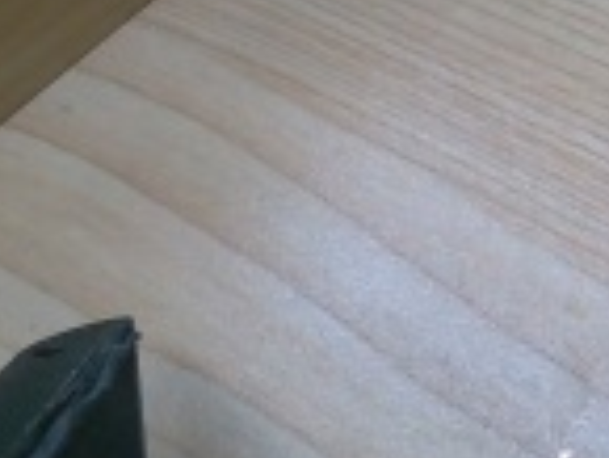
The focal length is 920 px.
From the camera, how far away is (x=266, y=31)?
0.144 meters

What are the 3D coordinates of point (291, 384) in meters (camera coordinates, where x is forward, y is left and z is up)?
(0.110, 0.001, -0.019)

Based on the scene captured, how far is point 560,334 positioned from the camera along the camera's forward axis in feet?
0.363

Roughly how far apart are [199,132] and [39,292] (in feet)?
0.105

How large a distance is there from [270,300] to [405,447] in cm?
2.6

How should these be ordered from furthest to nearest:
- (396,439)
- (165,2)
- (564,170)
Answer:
(165,2) > (564,170) > (396,439)

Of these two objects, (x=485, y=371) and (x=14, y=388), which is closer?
(x=14, y=388)

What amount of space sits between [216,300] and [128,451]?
3.5cm

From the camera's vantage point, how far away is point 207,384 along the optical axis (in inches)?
4.36

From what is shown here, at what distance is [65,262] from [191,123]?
27 millimetres

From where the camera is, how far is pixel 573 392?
0.106 metres

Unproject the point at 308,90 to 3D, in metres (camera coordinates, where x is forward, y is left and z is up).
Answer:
(0.137, -0.001, 0.020)

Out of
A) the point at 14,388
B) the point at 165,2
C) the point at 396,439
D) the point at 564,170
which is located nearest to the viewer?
the point at 14,388

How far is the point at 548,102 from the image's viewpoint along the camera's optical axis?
0.433 ft

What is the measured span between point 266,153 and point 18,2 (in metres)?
0.038

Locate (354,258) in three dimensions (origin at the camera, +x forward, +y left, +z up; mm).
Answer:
(119, -7, -4)

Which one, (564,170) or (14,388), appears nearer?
(14,388)

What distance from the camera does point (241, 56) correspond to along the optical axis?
0.464ft

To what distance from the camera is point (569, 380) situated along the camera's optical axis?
0.351 feet

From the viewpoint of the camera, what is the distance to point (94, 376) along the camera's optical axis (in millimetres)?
79

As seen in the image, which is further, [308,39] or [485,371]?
[308,39]

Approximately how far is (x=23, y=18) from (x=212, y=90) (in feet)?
0.089

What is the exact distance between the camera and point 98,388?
0.078 meters
